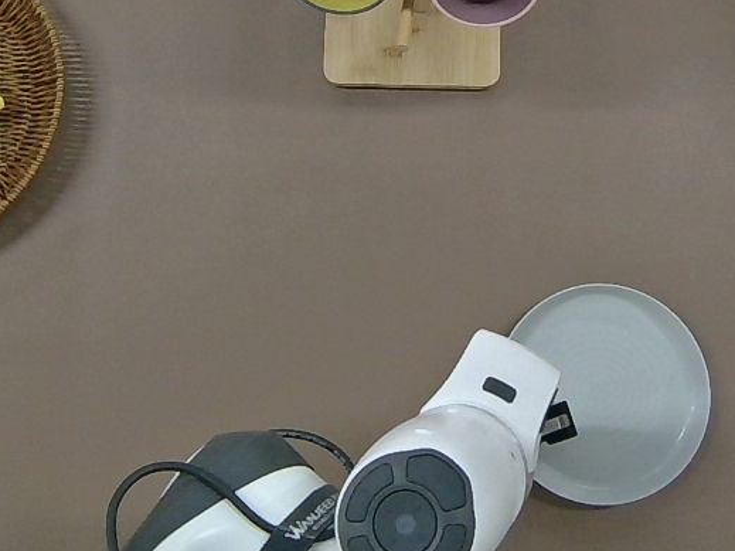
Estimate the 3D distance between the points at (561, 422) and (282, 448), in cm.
23.5
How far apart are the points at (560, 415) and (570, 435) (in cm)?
1.6
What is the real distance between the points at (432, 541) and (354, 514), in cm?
4.1
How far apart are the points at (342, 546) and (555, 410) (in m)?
0.279
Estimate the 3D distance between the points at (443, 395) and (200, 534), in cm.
17.3
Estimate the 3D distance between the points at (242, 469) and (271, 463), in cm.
1.8
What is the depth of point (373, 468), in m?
0.494
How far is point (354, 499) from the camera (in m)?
0.490
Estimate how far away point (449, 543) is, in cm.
48.0
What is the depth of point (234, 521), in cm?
53.4
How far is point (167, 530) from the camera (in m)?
0.522
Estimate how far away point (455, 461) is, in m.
0.500
